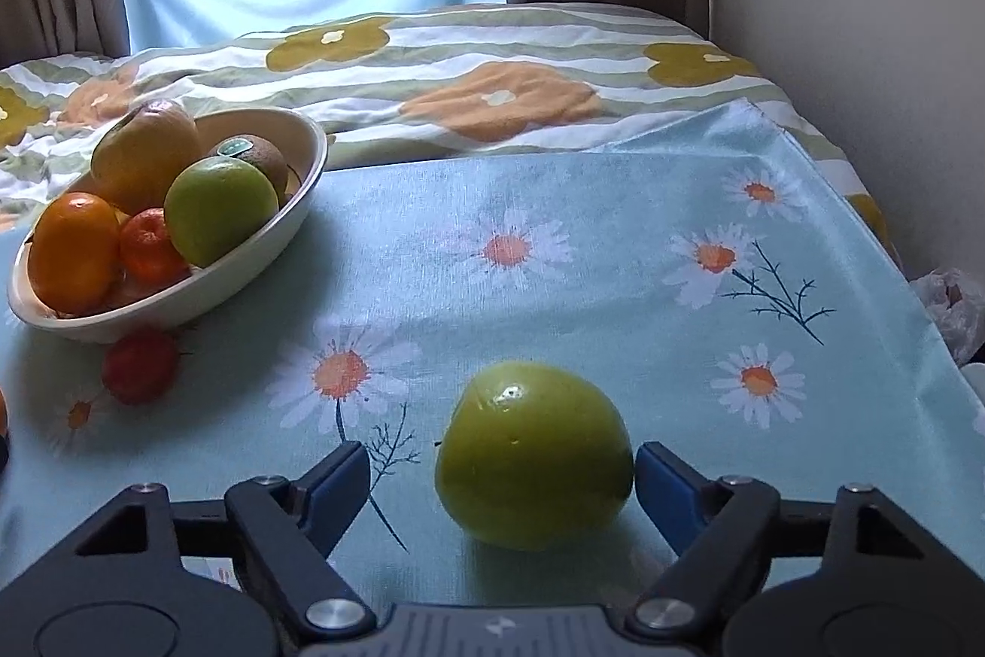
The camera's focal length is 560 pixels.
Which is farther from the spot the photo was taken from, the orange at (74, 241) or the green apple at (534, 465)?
The orange.
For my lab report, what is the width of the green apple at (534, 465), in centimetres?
5 centimetres.
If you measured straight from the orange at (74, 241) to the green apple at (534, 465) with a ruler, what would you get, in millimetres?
236 millimetres.
